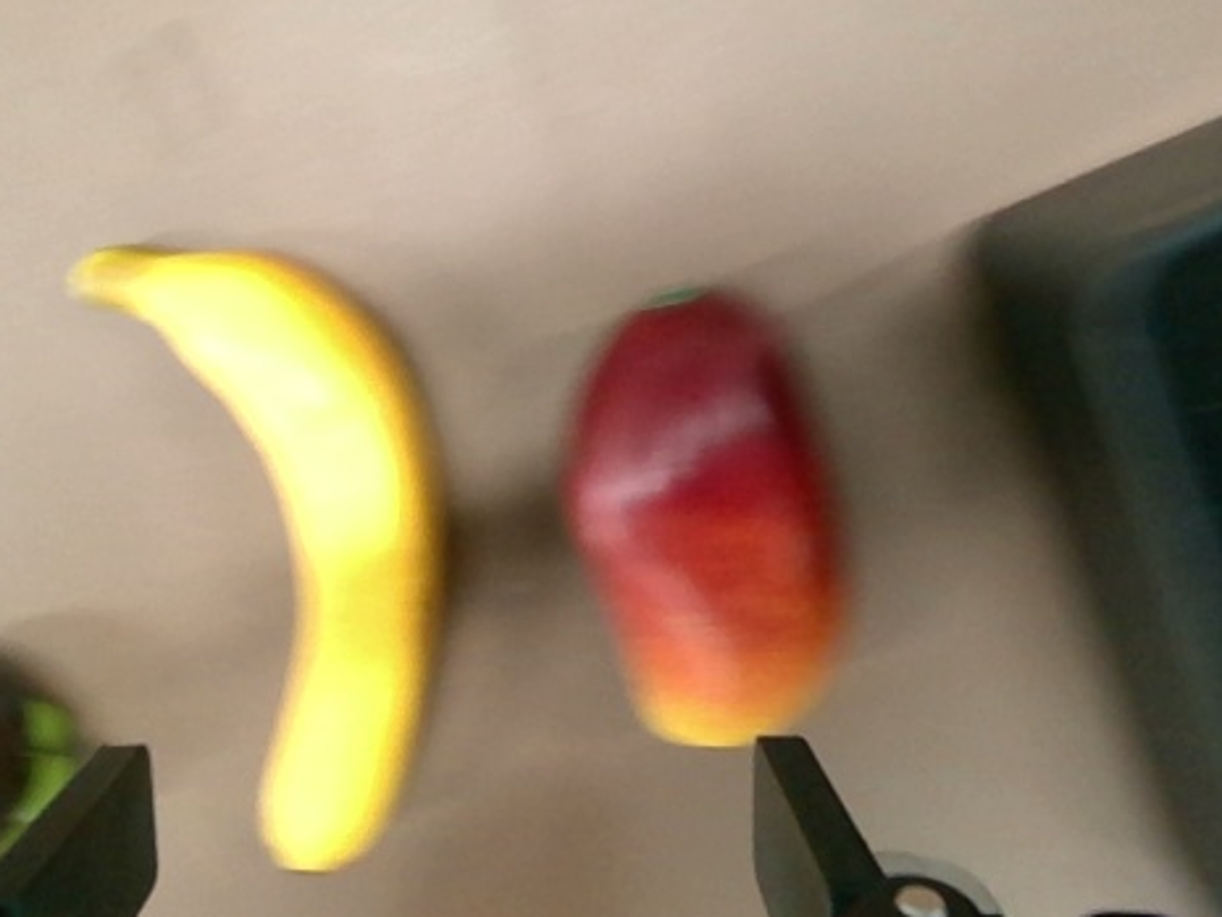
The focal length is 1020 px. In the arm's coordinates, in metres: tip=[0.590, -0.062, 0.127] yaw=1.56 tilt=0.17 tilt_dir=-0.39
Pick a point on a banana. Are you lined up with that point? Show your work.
Banana: pixel (335, 526)
Where the gripper would land: (515, 487)
Gap right in the picture: about -0.043 m
Gap up in the picture: about 0.002 m
Picture right, in the arm's axes = (cos(yaw), sin(yaw)) = (cos(1.56), sin(1.56)) = (0.011, 1.000)
Picture up, in the arm's axes = (-sin(yaw), cos(yaw)) = (-1.000, 0.011)
Move = gap right * picture right + gap up * picture up = -0.043 * (0.011, 1.000) + 0.002 * (-1.000, 0.011) = (-0.002, -0.043) m
Goal = tip + move = (0.590, -0.062) + (-0.002, -0.043) = (0.588, -0.105) m
Length of the move = sqrt((-0.002)^2 + (-0.043)^2) = 0.043 m
Lined up (within 0.02 m)? 0.043 >= 0.02, so no
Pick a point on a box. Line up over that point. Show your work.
Box: pixel (1202, 445)
Where the gripper would land: (515, 487)
Gap right in the picture: about 0.187 m
Gap up in the picture: about 0.013 m
Picture right, in the arm's axes = (cos(yaw), sin(yaw)) = (cos(1.56), sin(1.56)) = (0.011, 1.000)
Picture up, in the arm's axes = (-sin(yaw), cos(yaw)) = (-1.000, 0.011)
Move = gap right * picture right + gap up * picture up = 0.187 * (0.011, 1.000) + 0.013 * (-1.000, 0.011) = (-0.011, 0.187) m
Goal = tip + move = (0.590, -0.062) + (-0.011, 0.187) = (0.579, 0.125) m
Length of the move = sqrt((-0.011)^2 + 0.187^2) = 0.187 m
Lined up already (within 0.02 m)? 0.187 >= 0.02, so no
